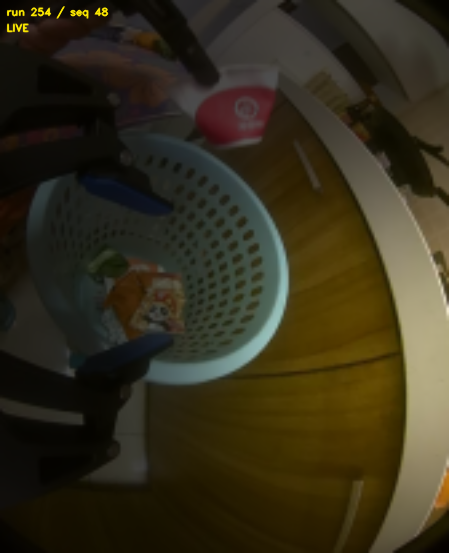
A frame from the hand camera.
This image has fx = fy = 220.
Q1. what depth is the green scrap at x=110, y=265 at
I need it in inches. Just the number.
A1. 13.2

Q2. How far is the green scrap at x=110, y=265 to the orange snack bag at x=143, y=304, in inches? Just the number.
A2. 3.7

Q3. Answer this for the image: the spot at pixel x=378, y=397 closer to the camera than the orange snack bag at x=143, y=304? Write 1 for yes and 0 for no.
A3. 1

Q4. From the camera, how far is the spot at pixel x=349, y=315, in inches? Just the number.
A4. 8.0

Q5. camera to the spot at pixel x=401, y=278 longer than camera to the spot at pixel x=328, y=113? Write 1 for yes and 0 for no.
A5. 0

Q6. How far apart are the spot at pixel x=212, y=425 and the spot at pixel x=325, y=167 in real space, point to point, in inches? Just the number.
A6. 18.2

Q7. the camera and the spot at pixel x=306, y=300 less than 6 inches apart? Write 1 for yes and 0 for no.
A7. 0

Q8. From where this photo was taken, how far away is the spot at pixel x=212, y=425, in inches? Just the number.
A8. 12.6

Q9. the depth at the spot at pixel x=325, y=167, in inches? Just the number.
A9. 10.8

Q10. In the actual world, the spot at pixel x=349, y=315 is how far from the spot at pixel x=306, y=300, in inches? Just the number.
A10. 2.6

